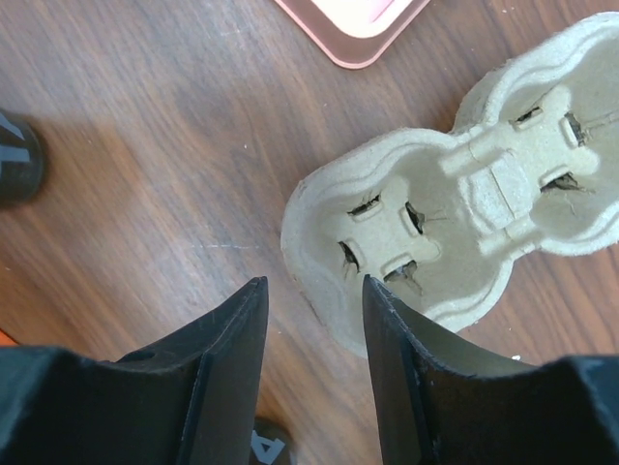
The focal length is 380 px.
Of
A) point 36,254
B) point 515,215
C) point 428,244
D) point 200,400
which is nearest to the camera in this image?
point 200,400

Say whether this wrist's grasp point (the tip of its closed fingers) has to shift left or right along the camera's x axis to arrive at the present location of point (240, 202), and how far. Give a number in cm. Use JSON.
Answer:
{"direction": "left", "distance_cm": 5.0}

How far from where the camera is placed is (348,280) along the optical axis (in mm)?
209

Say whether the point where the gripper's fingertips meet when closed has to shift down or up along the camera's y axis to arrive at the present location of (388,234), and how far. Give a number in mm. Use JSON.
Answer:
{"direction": "up", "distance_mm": 20}

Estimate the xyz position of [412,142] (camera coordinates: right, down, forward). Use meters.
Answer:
(0.045, -0.045, 0.179)

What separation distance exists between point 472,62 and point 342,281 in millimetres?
171

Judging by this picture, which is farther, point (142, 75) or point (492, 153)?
point (142, 75)

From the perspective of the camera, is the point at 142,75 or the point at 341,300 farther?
the point at 142,75

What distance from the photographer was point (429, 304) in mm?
197

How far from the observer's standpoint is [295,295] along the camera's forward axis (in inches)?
10.36

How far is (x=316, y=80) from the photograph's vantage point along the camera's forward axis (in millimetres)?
244

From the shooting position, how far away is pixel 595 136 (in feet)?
0.715

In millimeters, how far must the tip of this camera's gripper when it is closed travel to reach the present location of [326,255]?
51

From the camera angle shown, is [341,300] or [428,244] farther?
[428,244]

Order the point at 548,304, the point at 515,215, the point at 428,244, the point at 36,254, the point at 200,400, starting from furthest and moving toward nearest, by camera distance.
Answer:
the point at 548,304 → the point at 36,254 → the point at 428,244 → the point at 515,215 → the point at 200,400

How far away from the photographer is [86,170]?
246mm

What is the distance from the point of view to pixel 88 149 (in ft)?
0.800

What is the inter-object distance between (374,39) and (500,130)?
9.1 centimetres

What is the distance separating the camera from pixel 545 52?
0.581ft

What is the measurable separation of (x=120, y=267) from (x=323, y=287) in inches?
6.04

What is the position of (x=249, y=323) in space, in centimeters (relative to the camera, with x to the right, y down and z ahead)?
(-2.0, 2.4, 10.9)

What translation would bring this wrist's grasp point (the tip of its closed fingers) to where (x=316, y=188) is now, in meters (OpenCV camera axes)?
(0.001, -0.041, 0.027)

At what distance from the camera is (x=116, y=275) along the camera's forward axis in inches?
10.08

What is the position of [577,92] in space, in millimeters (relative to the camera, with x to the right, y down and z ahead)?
(147, -82, 212)

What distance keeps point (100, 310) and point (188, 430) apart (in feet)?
0.774

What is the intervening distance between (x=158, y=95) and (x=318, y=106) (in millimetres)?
103

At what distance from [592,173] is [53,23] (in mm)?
342
